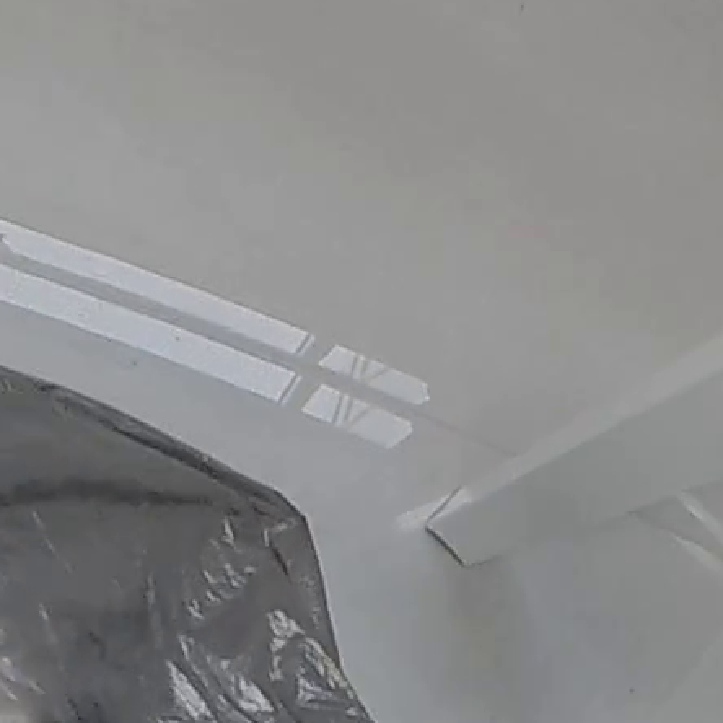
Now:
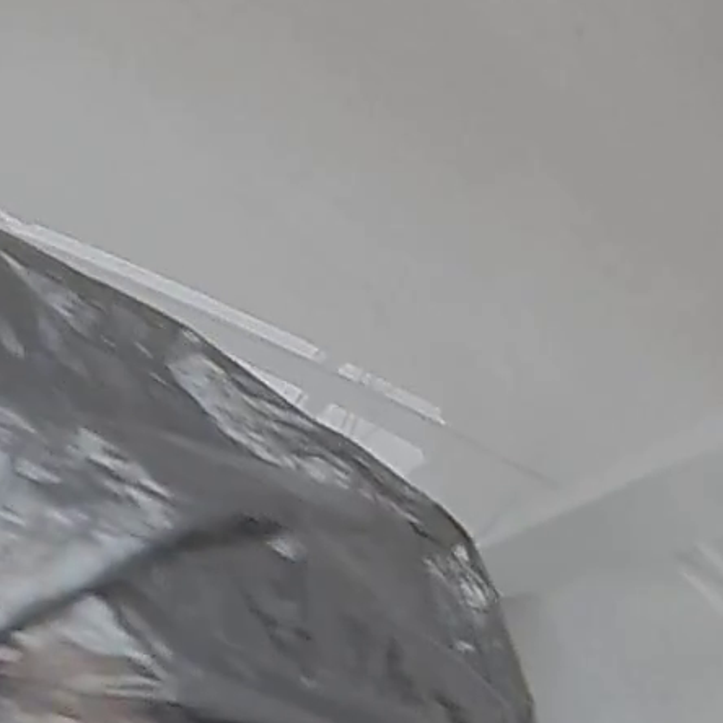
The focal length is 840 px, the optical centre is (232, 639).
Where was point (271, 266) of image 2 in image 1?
[228, 262]
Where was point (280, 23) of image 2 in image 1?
[226, 24]
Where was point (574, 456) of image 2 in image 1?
[533, 425]
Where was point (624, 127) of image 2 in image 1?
[571, 98]
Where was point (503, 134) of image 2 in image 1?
[450, 114]
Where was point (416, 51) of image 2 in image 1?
[360, 39]
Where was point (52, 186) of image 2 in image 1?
[16, 202]
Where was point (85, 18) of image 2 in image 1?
[37, 35]
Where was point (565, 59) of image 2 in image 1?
[510, 34]
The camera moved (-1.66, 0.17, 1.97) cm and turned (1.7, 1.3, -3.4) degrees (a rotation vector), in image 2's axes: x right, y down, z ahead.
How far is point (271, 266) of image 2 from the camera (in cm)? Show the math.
In image 1: (228, 262)
Lens distortion: too large to triangulate
Estimated depth ≈ 33.5 cm
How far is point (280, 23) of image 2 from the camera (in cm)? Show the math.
In image 1: (226, 24)
Lens distortion: too large to triangulate
Estimated depth ≈ 34.1 cm
